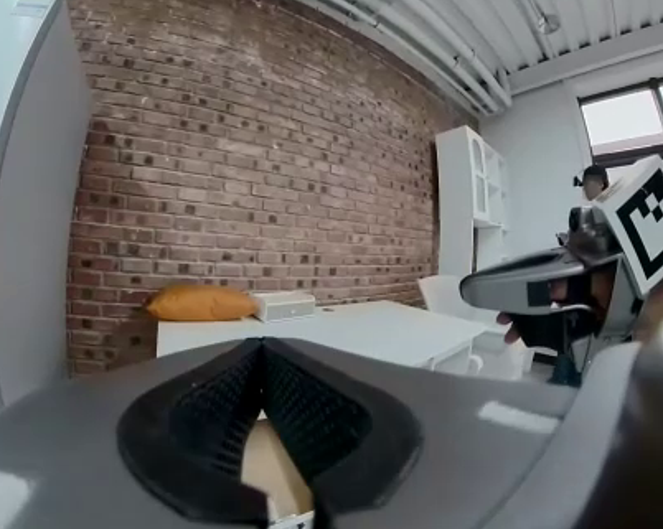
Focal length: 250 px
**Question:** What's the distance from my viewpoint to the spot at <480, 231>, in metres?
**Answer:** 2.325

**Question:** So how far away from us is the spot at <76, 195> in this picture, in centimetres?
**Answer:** 55.0

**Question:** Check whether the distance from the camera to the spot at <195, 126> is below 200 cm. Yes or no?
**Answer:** yes

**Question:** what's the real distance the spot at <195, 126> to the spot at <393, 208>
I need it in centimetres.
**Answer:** 126.4

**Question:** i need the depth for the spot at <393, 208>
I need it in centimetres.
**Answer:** 161.6

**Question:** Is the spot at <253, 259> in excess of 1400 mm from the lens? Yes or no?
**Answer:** no

